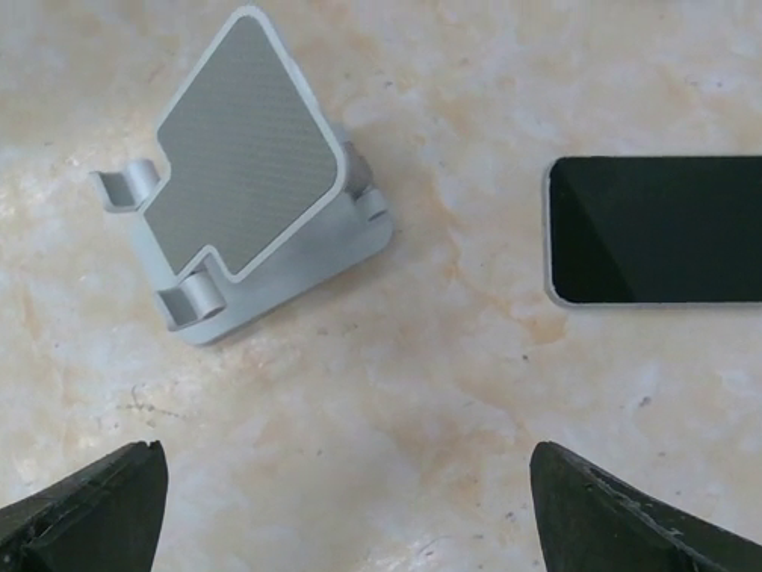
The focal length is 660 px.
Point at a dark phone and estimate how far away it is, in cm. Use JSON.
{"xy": [673, 227], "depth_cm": 30.3}
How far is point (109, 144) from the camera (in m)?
0.31
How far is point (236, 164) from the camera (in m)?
0.21
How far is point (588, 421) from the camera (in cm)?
30.6
